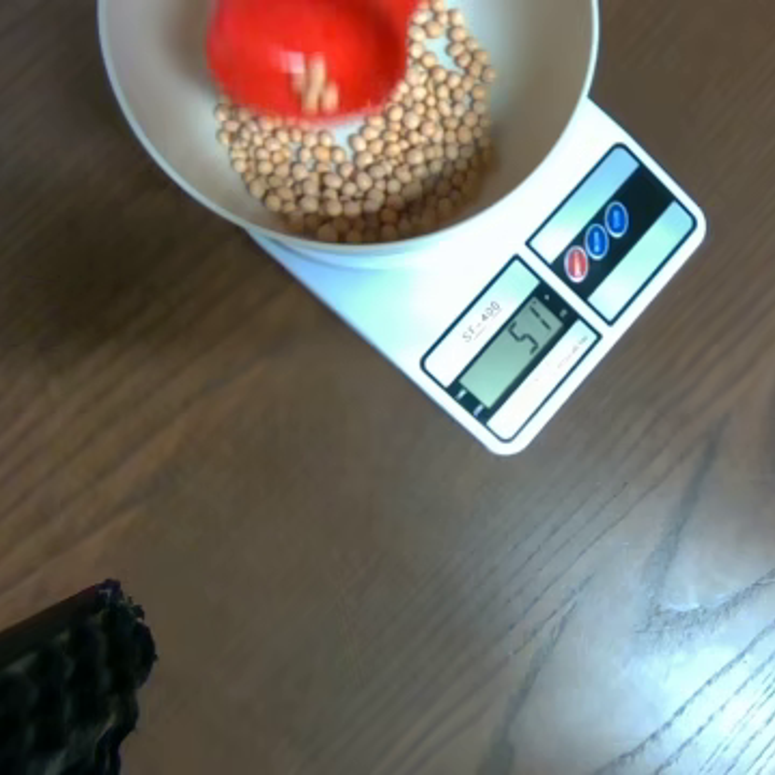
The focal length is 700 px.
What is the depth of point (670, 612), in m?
0.33
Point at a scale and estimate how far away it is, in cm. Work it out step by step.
Position in the image: (500, 319)
Edge pixels: (382, 351), (600, 107)
Span in pixels = sqrt((600 - 382)^2 + (351 - 107)^2) = 327 px
Physical span: about 15.1 cm
Depth = focal length * physical span / span in pixels = 700 * 15.1 / 327 = 32.3 cm
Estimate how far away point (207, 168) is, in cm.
26.1
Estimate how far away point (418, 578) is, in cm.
32.2
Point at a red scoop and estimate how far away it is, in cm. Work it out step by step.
Position in the image: (265, 31)
Edge pixels: (209, 60), (405, 60)
Span in pixels = 405 - 209 = 196 px
Physical span: about 6.4 cm
Depth = focal length * physical span / span in pixels = 700 * 6.4 / 196 = 22.9 cm
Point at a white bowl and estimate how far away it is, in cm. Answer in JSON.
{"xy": [528, 108], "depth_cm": 27.6}
